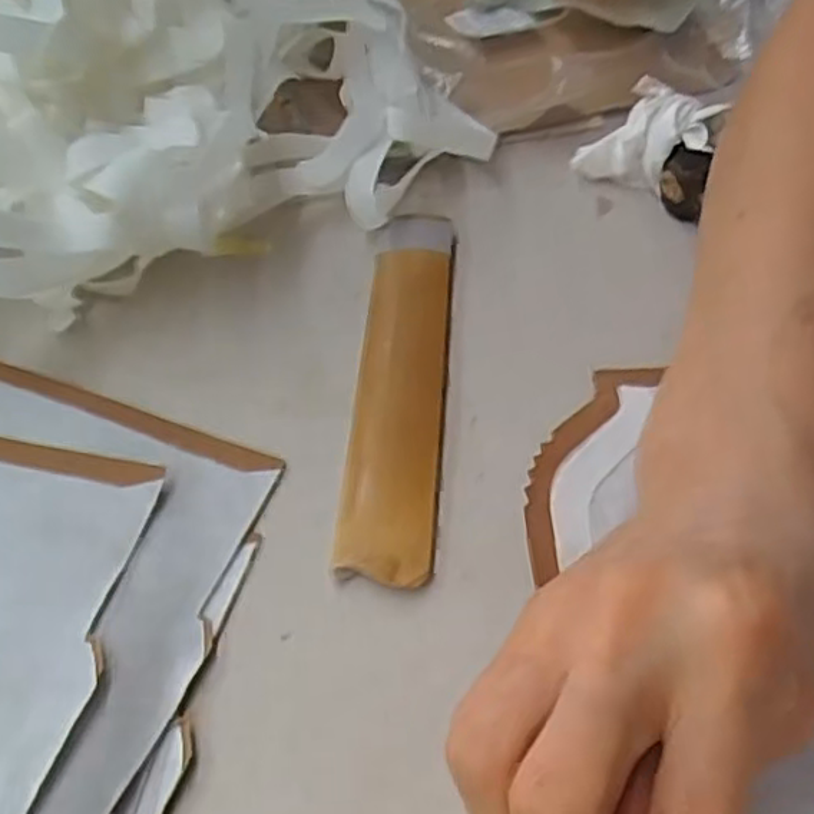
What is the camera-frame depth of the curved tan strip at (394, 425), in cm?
31.1
